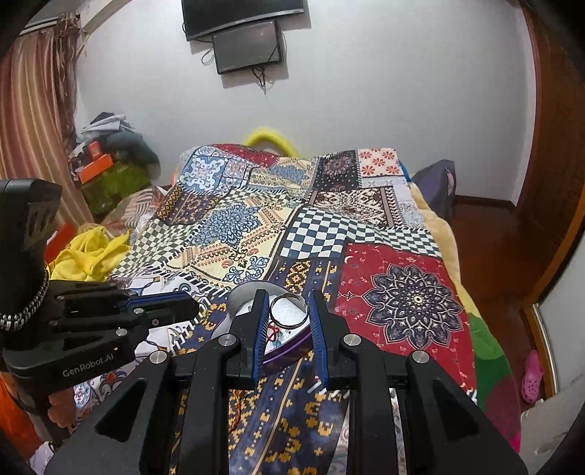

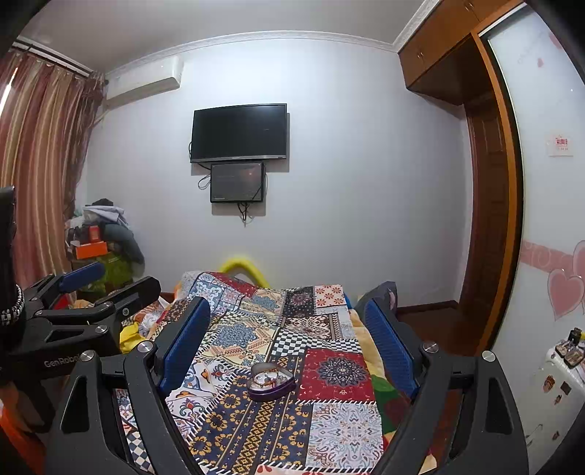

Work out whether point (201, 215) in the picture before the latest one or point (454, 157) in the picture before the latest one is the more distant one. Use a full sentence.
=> Comparing how far point (201, 215) in the picture before the latest one and point (454, 157) in the picture before the latest one are from the camera, the farther is point (454, 157) in the picture before the latest one.
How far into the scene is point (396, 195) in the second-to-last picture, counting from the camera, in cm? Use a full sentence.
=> The camera is separated from point (396, 195) in the second-to-last picture by 51.1 cm.
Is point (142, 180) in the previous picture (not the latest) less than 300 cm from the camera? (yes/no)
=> Yes
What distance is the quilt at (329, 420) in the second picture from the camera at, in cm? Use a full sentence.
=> The distance from the camera to the quilt at (329, 420) in the second picture is 29.4 cm.
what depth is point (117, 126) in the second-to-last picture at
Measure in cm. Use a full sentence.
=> Seen from the camera, point (117, 126) in the second-to-last picture lies at a depth of 118.5 cm.
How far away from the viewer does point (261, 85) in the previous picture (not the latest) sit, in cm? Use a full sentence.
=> The distance from the camera to point (261, 85) in the previous picture (not the latest) comes out to 111.2 cm.
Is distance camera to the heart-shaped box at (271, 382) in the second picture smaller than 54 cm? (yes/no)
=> Yes
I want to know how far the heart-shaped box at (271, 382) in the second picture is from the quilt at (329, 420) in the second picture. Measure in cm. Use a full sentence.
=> A straight line from the heart-shaped box at (271, 382) in the second picture to the quilt at (329, 420) in the second picture would be 15.0 cm long.
